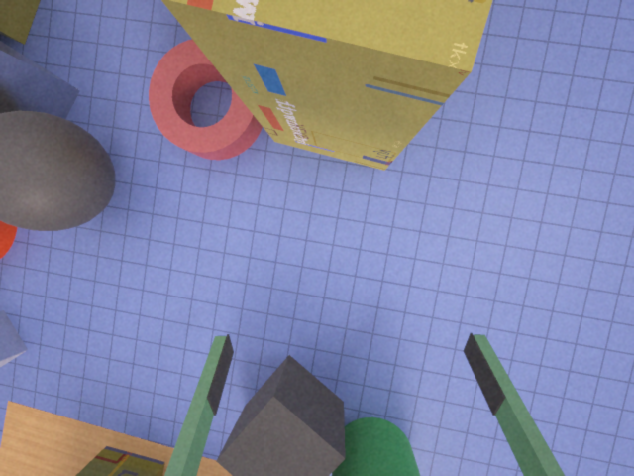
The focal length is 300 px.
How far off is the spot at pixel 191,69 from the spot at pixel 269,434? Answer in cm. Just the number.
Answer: 18.4
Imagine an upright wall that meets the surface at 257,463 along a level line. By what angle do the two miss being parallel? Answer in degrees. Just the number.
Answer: 90
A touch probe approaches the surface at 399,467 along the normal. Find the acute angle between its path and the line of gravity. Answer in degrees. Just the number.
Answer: 90
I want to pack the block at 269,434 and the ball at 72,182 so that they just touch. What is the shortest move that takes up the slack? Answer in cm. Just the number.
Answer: 12.9
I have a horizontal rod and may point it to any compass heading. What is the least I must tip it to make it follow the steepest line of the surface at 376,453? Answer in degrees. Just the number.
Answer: 90
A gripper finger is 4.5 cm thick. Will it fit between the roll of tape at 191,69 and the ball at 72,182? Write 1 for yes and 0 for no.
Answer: 0
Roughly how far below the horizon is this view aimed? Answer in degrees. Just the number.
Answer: 85
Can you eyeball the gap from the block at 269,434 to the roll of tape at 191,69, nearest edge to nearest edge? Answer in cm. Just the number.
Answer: 12.1
